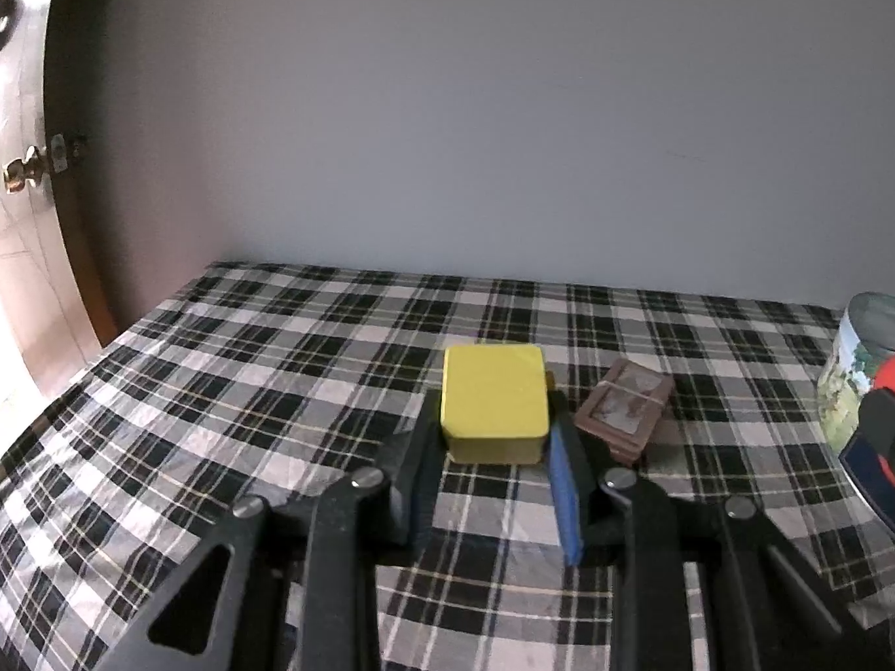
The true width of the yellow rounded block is 0.030 m.
